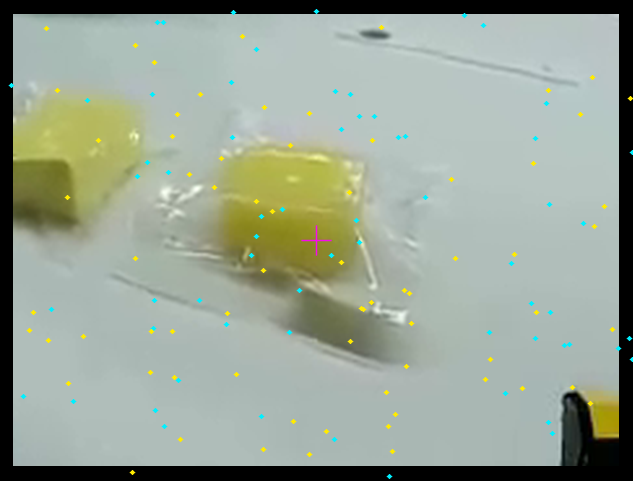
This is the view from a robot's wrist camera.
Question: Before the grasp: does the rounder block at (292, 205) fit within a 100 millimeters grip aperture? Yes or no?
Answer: yes

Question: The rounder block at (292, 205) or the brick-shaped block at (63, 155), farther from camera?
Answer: the brick-shaped block

